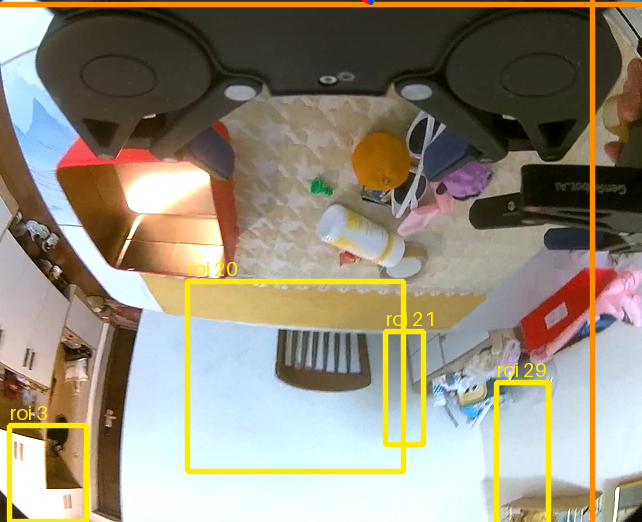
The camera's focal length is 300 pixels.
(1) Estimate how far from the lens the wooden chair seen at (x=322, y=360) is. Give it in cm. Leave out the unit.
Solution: 120.4
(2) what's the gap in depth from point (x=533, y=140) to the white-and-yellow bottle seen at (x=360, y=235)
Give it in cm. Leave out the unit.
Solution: 26.4
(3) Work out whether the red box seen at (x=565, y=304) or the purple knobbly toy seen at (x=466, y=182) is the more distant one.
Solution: red box
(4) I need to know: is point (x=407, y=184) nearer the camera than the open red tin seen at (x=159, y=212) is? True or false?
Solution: True.
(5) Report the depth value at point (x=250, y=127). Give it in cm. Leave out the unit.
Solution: 25.9
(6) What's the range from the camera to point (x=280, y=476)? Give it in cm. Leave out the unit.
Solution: 91.0
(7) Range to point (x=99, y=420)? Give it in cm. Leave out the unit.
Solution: 184.7
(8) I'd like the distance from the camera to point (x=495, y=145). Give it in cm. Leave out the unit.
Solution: 7.3
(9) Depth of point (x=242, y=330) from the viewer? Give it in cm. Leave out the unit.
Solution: 126.7
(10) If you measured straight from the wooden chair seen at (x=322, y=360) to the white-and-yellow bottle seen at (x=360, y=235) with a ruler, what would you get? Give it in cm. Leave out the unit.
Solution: 100.6
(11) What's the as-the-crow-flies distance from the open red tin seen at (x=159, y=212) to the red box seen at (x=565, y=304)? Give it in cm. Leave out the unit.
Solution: 84.9
